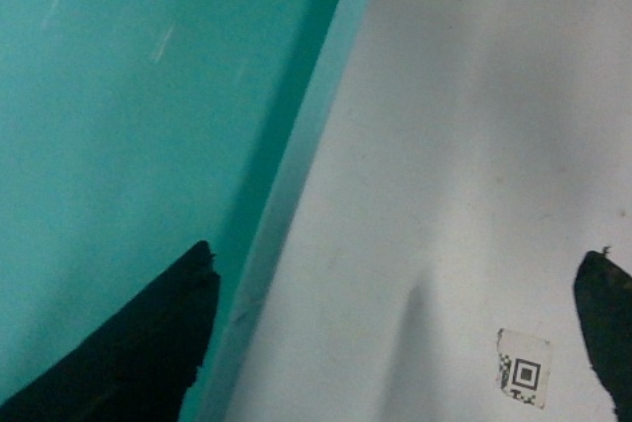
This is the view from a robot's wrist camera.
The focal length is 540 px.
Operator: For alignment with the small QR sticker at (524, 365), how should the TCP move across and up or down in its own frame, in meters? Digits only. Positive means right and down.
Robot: [0.045, 0.069]
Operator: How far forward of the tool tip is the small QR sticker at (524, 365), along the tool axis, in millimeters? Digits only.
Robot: 30
